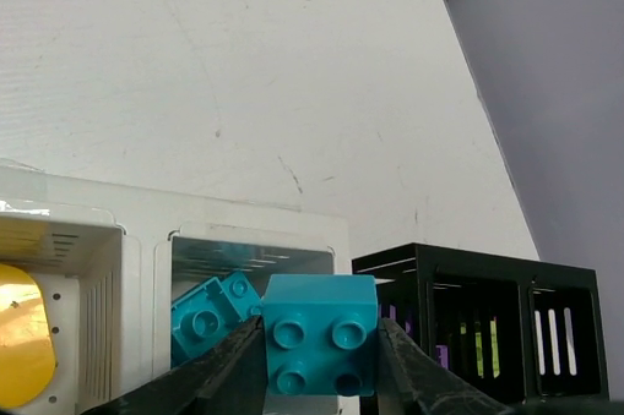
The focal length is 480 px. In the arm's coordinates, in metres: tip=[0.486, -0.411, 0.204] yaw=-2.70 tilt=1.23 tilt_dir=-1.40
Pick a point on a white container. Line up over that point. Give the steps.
White container: pixel (124, 250)
Spot straight below the gripper: (320, 328)
Error right in the image ≈ -0.049 m
Error up in the image ≈ 0.030 m
Image right, in the arm's axes = (cos(yaw), sin(yaw)) = (cos(-2.70), sin(-2.70)) = (-0.904, -0.427)
Image up, in the arm's axes = (-sin(yaw), cos(yaw)) = (0.427, -0.904)
Move = error right × image right + error up × image up = -0.049 × (-0.904, -0.427) + 0.030 × (0.427, -0.904) = (0.057, -0.006) m
Target = tip + move = (0.486, -0.411) + (0.057, -0.006) = (0.543, -0.417) m
Distance to move = √(0.057² + (-0.006)²) = 0.057 m
Lined up before the move (within 0.02 m)? 0.057 ≥ 0.02, so no
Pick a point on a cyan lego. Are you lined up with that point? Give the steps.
Cyan lego: pixel (318, 317)
Spot straight below the gripper: (320, 328)
Error right in the image ≈ -0.009 m
Error up in the image ≈ 0.001 m
Image right, in the arm's axes = (cos(yaw), sin(yaw)) = (cos(-2.70), sin(-2.70)) = (-0.904, -0.427)
Image up, in the arm's axes = (-sin(yaw), cos(yaw)) = (0.427, -0.904)
Move = error right × image right + error up × image up = -0.009 × (-0.904, -0.427) + 0.001 × (0.427, -0.904) = (0.009, 0.003) m
Target = tip + move = (0.486, -0.411) + (0.009, 0.003) = (0.495, -0.408) m
Distance to move = √(0.009² + 0.003²) = 0.009 m
Lined up (within 0.02 m)? 0.009 < 0.02, so yes
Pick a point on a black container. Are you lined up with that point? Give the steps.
Black container: pixel (511, 325)
Spot straight below the gripper: (320, 328)
Error right in the image ≈ 0.183 m
Error up in the image ≈ 0.024 m
Image right, in the arm's axes = (cos(yaw), sin(yaw)) = (cos(-2.70), sin(-2.70)) = (-0.904, -0.427)
Image up, in the arm's axes = (-sin(yaw), cos(yaw)) = (0.427, -0.904)
Move = error right × image right + error up × image up = 0.183 × (-0.904, -0.427) + 0.024 × (0.427, -0.904) = (-0.155, -0.100) m
Target = tip + move = (0.486, -0.411) + (-0.155, -0.100) = (0.331, -0.511) m
Distance to move = √((-0.155)² + (-0.100)²) = 0.184 m
Lined up (within 0.02 m)? 0.184 ≥ 0.02, so no
